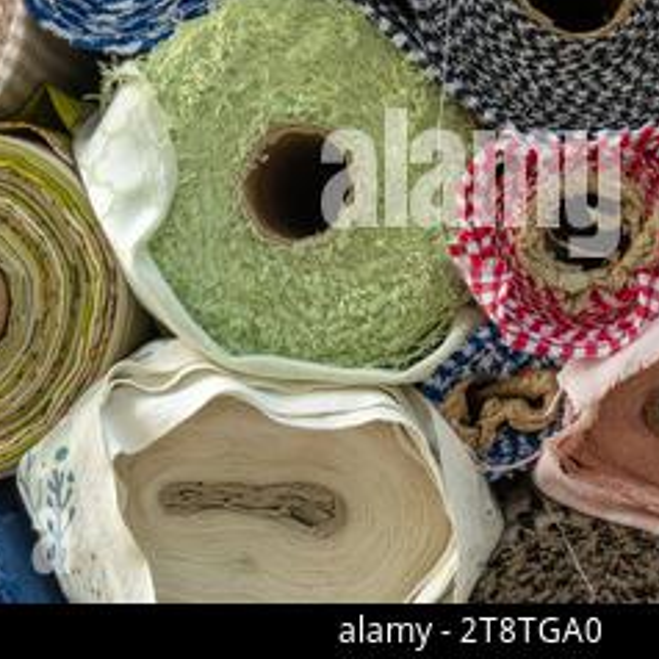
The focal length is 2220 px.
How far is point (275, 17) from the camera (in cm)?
83.2
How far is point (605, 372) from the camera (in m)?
0.804
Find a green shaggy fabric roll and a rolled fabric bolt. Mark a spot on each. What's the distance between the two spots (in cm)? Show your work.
Green shaggy fabric roll: at (281, 178), depth: about 87.2 cm
Rolled fabric bolt: at (253, 491), depth: about 83.7 cm
Difference across the image: about 11.9 cm
Depth difference = 87.2 - 83.7 = 3.5 cm
Distance = sqrt(difference across the image^2 + depth difference^2) = sqrt(11.9^2 + 3.5^2) = 12.4 cm
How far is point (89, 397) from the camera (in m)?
0.835
